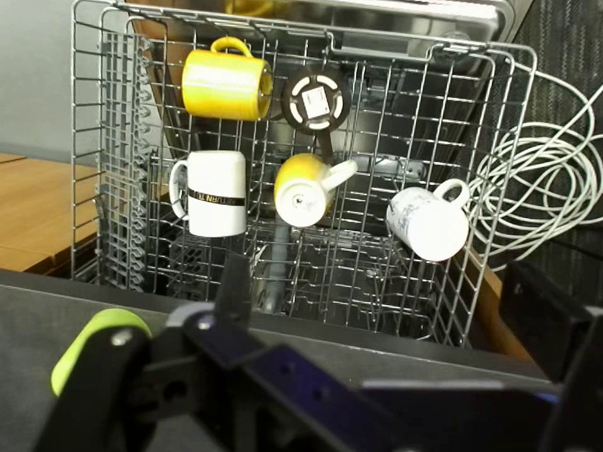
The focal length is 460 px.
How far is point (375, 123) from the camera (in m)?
0.679
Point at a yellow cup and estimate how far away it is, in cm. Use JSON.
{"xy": [226, 82], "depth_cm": 59.5}
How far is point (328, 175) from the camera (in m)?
0.606
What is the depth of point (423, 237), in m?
0.598
